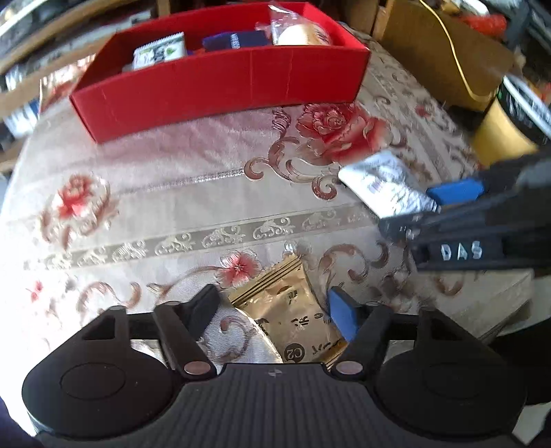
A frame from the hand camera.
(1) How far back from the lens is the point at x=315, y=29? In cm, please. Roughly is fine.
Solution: Somewhere near 20 cm.
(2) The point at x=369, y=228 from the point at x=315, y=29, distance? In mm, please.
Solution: Roughly 211 mm.
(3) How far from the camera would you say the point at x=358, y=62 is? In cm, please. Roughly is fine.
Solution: Its depth is about 20 cm.
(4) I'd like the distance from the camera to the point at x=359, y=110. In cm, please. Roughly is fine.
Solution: Approximately 24 cm.
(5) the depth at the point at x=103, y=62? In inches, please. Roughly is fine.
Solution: I'd say 8 in.
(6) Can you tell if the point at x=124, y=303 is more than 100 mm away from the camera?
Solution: yes
